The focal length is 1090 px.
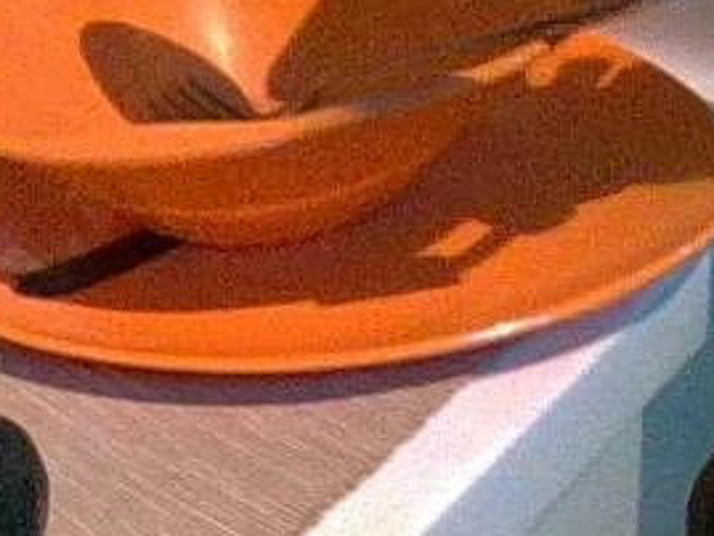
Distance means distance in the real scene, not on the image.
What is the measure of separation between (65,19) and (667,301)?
19.5cm

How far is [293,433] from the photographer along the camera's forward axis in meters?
0.232

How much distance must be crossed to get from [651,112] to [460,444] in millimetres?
123

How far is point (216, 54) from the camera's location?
1.155 ft

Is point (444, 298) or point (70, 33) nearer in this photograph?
point (444, 298)

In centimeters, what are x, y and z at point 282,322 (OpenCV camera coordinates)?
(-1.8, 1.3, 25.0)

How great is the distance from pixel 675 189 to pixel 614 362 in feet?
0.156

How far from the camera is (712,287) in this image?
0.937 feet

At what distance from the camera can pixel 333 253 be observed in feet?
0.901

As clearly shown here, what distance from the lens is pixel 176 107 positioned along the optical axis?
0.335 metres

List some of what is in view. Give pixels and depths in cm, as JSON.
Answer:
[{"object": "fork", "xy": [205, 80], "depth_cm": 34.6}]

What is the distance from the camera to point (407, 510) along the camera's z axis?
0.694ft

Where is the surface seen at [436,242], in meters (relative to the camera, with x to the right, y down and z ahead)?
(0.019, -0.006, 0.273)

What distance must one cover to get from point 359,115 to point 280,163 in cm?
2.3

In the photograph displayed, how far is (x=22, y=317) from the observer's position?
0.826ft

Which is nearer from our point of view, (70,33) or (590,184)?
(590,184)

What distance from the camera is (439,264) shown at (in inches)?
10.43
